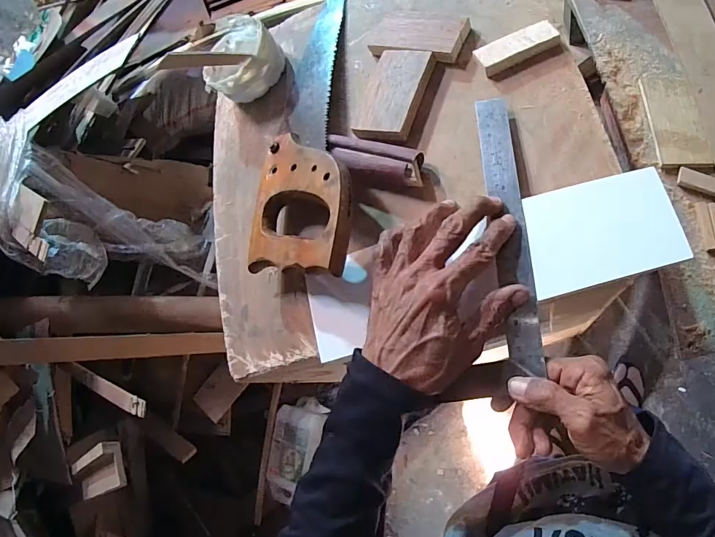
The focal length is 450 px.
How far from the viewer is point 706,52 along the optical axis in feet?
1.022

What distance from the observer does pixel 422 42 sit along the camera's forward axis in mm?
400

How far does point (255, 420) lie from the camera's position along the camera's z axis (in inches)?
65.01

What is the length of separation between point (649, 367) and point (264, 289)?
3.691ft

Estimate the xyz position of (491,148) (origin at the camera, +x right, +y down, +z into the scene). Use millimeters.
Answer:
(106, -102, 353)

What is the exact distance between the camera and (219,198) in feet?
1.578

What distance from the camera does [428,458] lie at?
1277 millimetres

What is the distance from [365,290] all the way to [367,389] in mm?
96

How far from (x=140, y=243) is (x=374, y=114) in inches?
35.44

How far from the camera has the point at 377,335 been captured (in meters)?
0.307

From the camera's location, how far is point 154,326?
105.0 centimetres

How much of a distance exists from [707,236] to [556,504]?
12.36 inches

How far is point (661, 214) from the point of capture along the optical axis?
285 millimetres

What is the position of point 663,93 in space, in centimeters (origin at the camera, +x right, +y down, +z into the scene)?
(30.4, -20.1, 37.0)

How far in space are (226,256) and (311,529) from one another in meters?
0.273

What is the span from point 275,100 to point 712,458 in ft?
4.537

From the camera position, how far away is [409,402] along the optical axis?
29.7cm

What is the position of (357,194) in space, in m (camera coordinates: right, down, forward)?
(-0.002, -0.067, 0.408)
